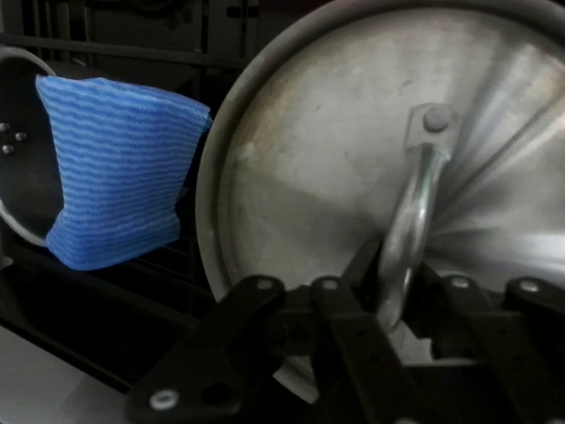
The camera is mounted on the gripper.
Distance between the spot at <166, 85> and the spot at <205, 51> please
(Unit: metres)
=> About 0.051 metres
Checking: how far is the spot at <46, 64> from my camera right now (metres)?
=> About 0.335 metres
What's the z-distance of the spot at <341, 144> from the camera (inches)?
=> About 7.5 inches
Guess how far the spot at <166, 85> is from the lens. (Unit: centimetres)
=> About 38.4 centimetres
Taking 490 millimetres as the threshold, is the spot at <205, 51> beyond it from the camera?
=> No
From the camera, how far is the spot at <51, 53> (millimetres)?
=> About 453 millimetres
